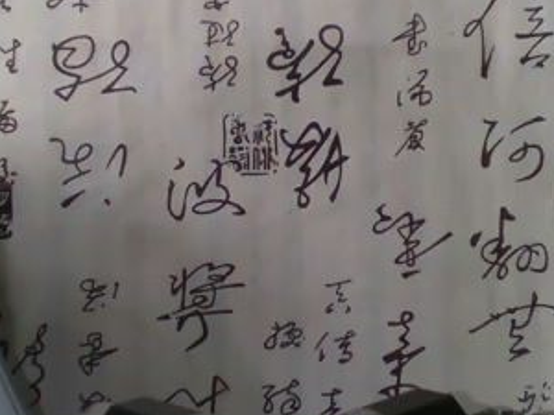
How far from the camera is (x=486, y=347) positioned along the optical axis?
430 millimetres

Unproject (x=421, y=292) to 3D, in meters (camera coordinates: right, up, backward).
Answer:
(0.074, -0.043, -0.428)

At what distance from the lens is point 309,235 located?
427 mm

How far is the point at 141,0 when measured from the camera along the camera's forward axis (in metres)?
0.422

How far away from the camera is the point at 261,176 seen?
0.426 m

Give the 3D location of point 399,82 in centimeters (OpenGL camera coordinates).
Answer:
(6.3, 6.4, -42.3)

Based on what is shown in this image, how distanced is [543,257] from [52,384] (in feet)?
0.848

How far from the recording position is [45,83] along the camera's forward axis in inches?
16.69

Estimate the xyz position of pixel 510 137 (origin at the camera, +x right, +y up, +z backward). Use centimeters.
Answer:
(12.0, 3.6, -42.4)

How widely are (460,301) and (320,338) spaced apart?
7.4 cm

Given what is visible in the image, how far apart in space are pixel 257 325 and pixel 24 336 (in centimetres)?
11.8

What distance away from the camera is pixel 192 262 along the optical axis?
1.404 feet

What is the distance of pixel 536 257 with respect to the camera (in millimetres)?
427

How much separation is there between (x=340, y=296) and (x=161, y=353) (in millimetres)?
96

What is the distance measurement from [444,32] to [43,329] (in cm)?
25.4

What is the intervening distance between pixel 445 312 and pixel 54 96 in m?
0.228

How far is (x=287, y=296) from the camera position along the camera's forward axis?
1.406 feet

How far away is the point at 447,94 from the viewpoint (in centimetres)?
42.3
